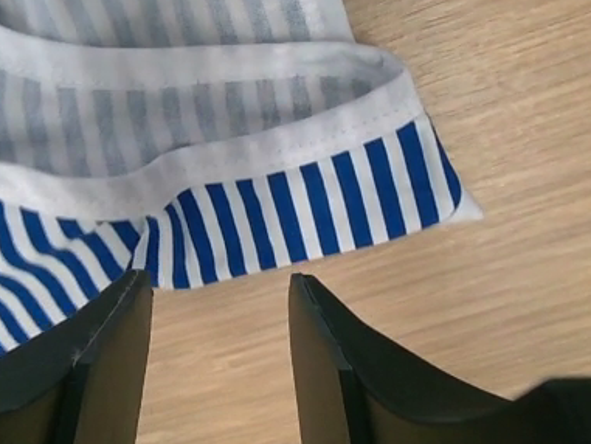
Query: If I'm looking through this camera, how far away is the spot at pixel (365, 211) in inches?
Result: 7.3
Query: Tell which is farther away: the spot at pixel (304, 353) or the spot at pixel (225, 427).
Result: spot at pixel (225, 427)
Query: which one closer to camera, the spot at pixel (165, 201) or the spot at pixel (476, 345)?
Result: spot at pixel (165, 201)
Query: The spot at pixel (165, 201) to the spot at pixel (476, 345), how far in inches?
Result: 4.5
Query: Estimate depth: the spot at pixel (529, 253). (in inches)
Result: 7.8
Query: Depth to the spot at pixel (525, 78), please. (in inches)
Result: 7.1
